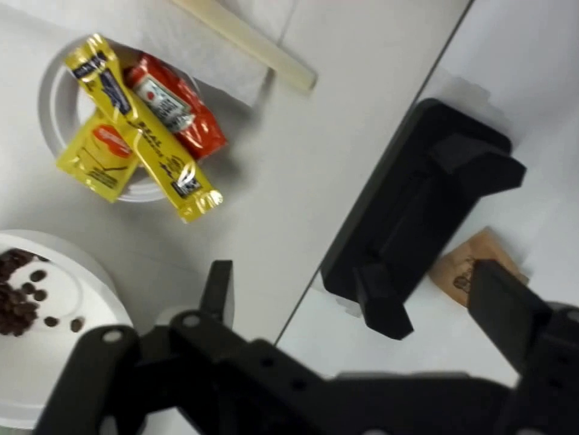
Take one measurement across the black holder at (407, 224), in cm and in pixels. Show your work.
Real size: about 13.6 cm
Opposite edges: (351, 300), (484, 122)
Size in pixels = sqrt((484 - 351)^2 + (300 - 122)^2) = 222 px
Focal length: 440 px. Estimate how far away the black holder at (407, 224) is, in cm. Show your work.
Distance from the camera = focal length * real size / size in pixels = 440 * 13.6 / 222 = 27.0 cm
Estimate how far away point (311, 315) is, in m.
0.322
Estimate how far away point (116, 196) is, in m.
0.263
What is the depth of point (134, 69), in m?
0.232
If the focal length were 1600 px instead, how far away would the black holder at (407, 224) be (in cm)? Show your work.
Distance from the camera = focal length * real size / size in pixels = 1600 * 13.6 / 222 = 98.0 cm
